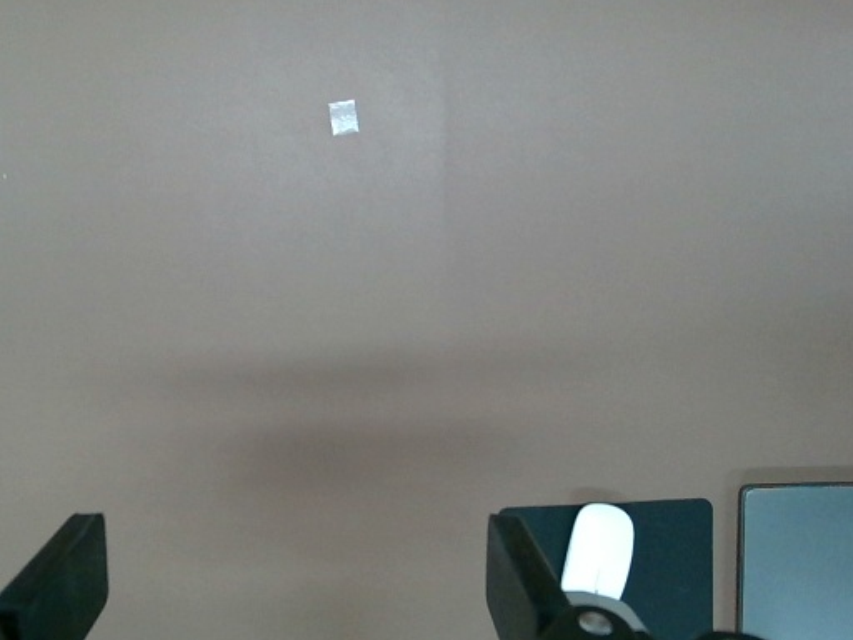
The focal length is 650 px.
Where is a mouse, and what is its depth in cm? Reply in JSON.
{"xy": [600, 549], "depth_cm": 60.9}
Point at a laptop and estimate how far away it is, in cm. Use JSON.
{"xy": [803, 570], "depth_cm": 61.3}
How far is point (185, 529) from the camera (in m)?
0.642
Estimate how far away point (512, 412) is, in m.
0.616
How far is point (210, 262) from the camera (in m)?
0.613
